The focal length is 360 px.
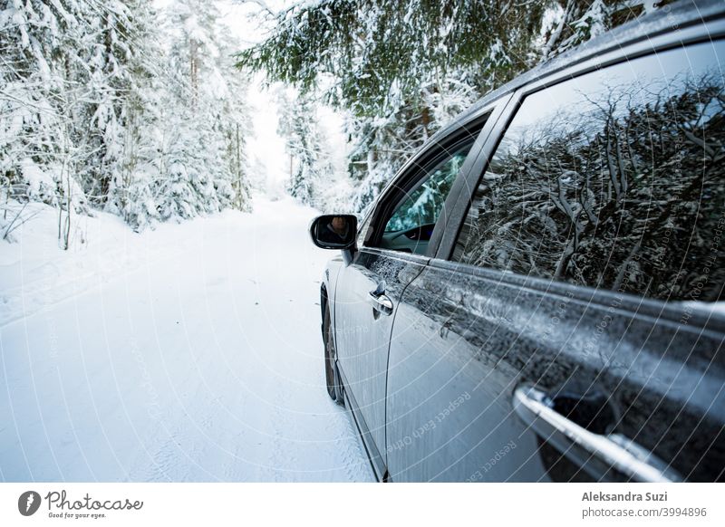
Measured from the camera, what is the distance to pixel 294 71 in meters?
5.60

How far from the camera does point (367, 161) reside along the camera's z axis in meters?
10.0

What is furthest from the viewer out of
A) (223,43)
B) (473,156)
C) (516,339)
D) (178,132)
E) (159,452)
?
(223,43)

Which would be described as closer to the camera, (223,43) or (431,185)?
(431,185)

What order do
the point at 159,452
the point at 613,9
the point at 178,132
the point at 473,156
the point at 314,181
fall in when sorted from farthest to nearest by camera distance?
the point at 314,181, the point at 178,132, the point at 613,9, the point at 159,452, the point at 473,156

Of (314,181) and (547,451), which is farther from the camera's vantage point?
(314,181)

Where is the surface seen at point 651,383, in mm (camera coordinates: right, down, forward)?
(427, 178, 525)

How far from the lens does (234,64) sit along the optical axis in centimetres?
579

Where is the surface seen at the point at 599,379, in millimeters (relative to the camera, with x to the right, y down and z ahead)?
(384, 189, 575)

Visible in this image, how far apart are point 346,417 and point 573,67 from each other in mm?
2547

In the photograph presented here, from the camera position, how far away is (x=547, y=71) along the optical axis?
1.08m

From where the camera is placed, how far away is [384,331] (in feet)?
4.69

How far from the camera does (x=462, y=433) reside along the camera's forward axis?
2.79 ft

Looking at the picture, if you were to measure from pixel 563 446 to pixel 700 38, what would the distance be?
801mm

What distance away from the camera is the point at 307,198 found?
1652 inches

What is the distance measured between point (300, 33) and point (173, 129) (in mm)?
13693

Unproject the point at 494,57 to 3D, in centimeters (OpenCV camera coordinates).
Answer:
(181, -283, 487)

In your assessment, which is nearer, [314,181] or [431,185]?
[431,185]

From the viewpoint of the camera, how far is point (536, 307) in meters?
0.78

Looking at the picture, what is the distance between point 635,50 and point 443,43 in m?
4.89

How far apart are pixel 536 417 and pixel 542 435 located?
3cm

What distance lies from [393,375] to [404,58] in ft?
17.2

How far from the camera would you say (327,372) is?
3051 mm
